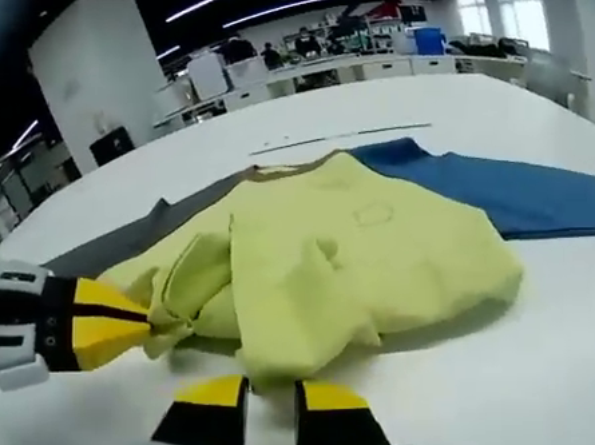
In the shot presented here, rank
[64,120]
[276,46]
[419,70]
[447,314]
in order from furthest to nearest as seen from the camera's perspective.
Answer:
[276,46], [64,120], [419,70], [447,314]

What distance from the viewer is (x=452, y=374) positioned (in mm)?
106

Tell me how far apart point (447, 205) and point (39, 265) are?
24.81 inches

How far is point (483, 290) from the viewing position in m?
0.120

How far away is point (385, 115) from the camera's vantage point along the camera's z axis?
462 mm

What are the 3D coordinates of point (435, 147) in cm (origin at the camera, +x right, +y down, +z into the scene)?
(17.1, -9.4, 31.2)

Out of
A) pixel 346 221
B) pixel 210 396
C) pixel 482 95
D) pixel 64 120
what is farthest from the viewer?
pixel 64 120

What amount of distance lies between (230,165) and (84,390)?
374 millimetres

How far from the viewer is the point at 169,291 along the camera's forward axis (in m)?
0.140

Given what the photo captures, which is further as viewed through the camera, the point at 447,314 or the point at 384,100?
the point at 384,100

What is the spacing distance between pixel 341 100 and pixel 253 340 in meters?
0.657

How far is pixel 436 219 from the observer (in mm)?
194

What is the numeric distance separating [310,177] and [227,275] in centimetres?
16.0

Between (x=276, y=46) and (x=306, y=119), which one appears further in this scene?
(x=276, y=46)

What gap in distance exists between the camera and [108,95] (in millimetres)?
2024

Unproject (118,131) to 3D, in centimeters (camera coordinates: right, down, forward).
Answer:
(-159.9, -87.7, 210.7)

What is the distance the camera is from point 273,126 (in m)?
0.583

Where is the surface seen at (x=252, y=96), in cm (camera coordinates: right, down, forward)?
(-34.5, -103.1, 212.0)

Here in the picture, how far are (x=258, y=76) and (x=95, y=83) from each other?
1.591 m

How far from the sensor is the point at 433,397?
9.9cm

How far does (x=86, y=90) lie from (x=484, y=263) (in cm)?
311.3

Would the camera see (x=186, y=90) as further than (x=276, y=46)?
No

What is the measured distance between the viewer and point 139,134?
2.330 m
